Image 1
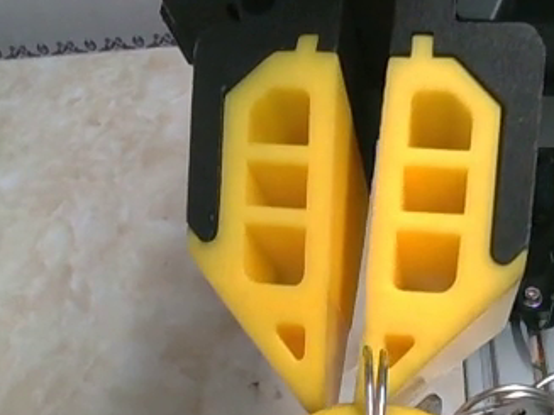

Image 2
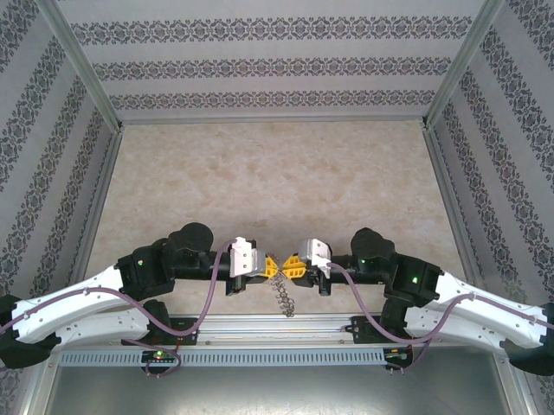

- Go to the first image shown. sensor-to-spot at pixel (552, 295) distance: 40.9 cm
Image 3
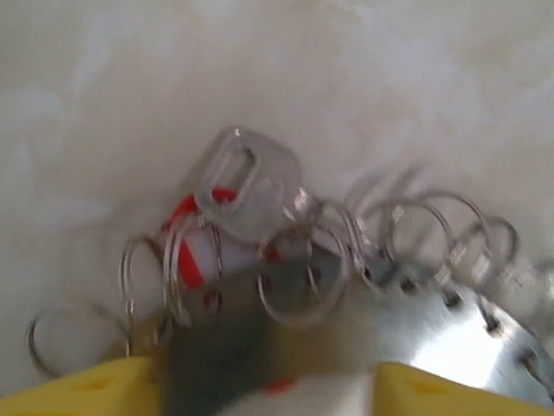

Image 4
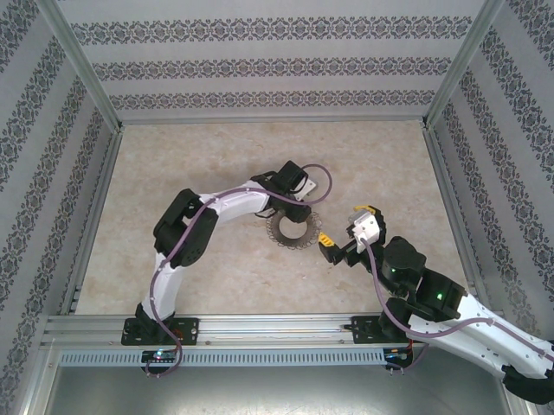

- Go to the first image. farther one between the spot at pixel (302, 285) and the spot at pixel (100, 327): the spot at pixel (100, 327)
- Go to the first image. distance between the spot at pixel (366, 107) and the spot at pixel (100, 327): 37.1 cm
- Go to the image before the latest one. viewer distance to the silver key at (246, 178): 11.9 cm
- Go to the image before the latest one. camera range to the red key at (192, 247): 11.7 cm
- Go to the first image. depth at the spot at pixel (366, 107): 15.1 cm
